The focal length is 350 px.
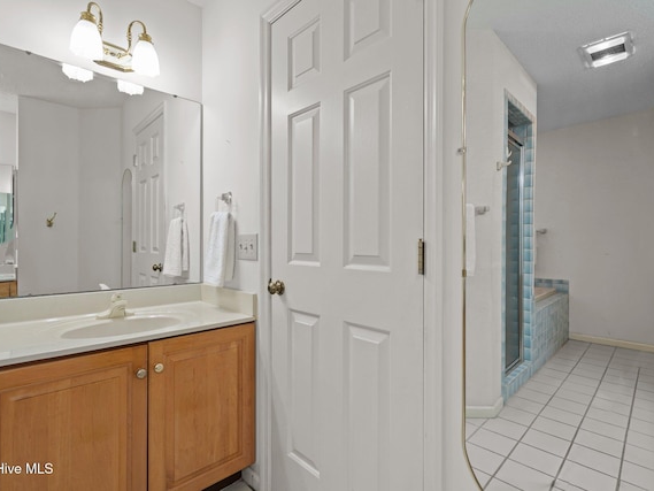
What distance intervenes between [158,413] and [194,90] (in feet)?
5.60

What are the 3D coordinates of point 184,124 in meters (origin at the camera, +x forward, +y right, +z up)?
(1.97, -0.81, 0.68)

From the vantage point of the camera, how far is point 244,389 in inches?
62.8

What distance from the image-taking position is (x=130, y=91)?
179cm

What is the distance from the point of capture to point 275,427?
1.54 meters

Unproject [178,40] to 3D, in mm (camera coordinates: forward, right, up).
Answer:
(1976, -843, 1160)

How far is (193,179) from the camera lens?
2.00m

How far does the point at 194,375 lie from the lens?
1.42 metres

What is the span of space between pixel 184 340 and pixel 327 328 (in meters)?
0.58

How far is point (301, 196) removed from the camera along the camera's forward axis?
4.65 ft

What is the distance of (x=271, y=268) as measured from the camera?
1569 mm

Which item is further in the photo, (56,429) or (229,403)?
(229,403)

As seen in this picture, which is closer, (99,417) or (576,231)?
(576,231)

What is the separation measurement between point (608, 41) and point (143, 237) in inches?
76.6

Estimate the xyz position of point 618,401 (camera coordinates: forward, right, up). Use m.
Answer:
(0.74, 0.59, -0.32)

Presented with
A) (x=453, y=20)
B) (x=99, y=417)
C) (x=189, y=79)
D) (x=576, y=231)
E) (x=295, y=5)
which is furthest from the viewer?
(x=189, y=79)

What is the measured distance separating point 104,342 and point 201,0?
1.92 meters

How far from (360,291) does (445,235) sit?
0.34 meters

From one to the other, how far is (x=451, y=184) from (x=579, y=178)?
281 millimetres

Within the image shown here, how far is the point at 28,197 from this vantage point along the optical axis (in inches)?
59.7

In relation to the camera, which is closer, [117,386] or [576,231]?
[576,231]

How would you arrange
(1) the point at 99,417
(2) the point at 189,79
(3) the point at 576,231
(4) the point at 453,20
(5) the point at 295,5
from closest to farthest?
(3) the point at 576,231 → (4) the point at 453,20 → (1) the point at 99,417 → (5) the point at 295,5 → (2) the point at 189,79

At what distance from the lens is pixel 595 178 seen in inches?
30.6
